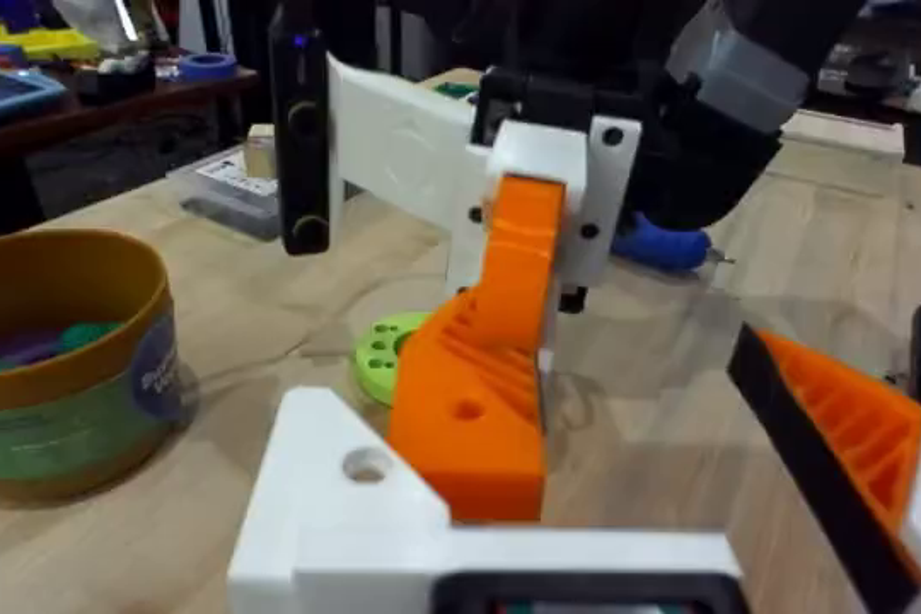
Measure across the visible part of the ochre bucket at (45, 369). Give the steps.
Actual size ≈ 15.5 cm
Opposite edges: (24, 231), (56, 499)
Size in pixels = √((56 - 24)² + (499 - 231)²) = 270 px
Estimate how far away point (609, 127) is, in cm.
20.4
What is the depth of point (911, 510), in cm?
8.5
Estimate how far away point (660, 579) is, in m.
0.07
